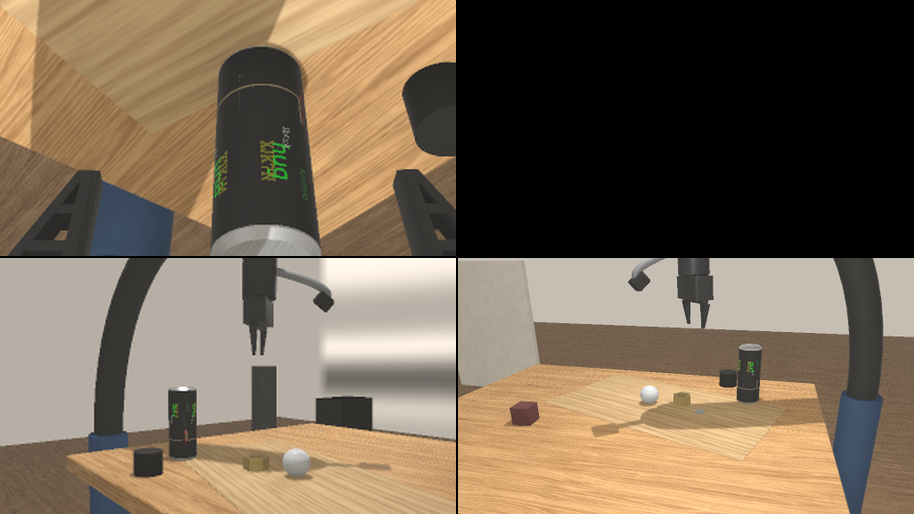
How far are the tips of the gripper jaws from the cylinder at pixel (448, 110)? Measure in meters.
Answer: 0.241
Distance, please: fingertips to the can at pixel (263, 172). Measure in meters.
Answer: 0.149
